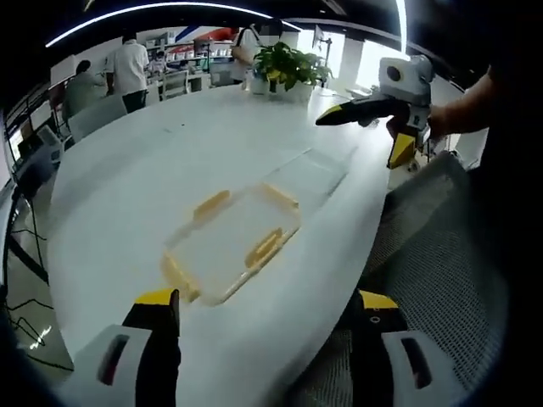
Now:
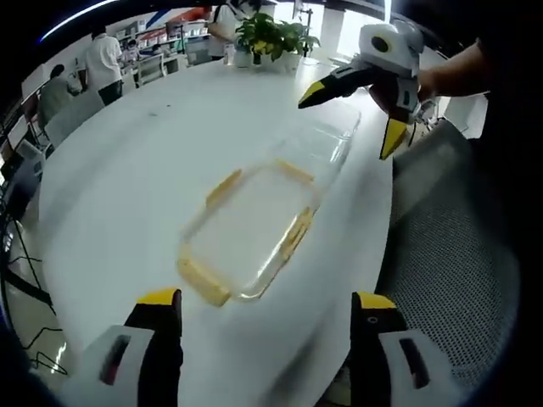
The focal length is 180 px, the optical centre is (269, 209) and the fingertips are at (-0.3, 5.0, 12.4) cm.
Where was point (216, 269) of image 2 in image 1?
[192, 271]
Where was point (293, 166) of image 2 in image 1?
[278, 192]
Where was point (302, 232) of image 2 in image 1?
[275, 249]
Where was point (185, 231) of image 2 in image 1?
[172, 238]
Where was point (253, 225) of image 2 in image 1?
[231, 239]
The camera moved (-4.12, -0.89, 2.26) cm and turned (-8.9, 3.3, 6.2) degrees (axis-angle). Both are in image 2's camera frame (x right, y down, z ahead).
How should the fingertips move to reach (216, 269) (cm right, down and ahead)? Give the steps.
In image 1: (192, 271)
Lens distortion: too large to triangulate
Estimated depth ≈ 17.5 cm
Right of the camera ≈ -5.5 cm
Down from the camera ≈ 6.2 cm
Offset = (right, down, depth) - fingertips = (-5.5, 6.2, 17.5) - (-0.3, 5.0, 12.4) = (-5.2, 1.2, 5.1) cm
Between the fingers? no
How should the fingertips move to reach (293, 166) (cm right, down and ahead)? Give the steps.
In image 1: (278, 192)
Lens distortion: small
Corrected for the turn = (278, 192) rotated by (8.9, -3.3, -6.2) degrees = (264, 163)
Parallax in x = 264 - 293 = -29 px
Pixels from centre = 264 - 269 = -5 px
Depth = (focal length × move right - pixels from centre × move ahead) / parallax = (180 × (-4.12) - (-5) × 2.26) / (-29) = (-741.6 - (-11.3)) / (-29) = -730.3 / (-29) = 25.2 cm
Right of the camera = (x - centre x) × depth / focal length = (293 - 269) × 25.2 / 180 = 3.4 cm
Down from the camera = (y - centre y) × depth / focal length = (166 - 209) × 25.2 / 180 = -6.0 cm
Offset = (right, down, depth) - fingertips = (3.4, -6.0, 25.2) - (-0.3, 5.0, 12.4) = (3.7, -11.0, 12.8) cm
Between the fingers? no
